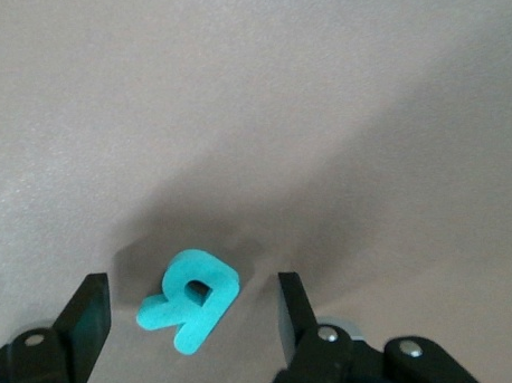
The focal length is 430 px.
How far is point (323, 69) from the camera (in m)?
0.151
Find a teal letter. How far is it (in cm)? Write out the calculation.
Location: (189, 299)
Endpoints: (171, 326), (217, 258)
Size in pixels = √((217 - 171)² + (326 - 258)²) = 82 px
Physical size ≈ 2.9 cm
Depth = focal length × physical size / size in pixels = 430 × 2.9 / 82 = 15.2 cm
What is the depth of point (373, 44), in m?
0.149
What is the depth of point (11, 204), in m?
0.162
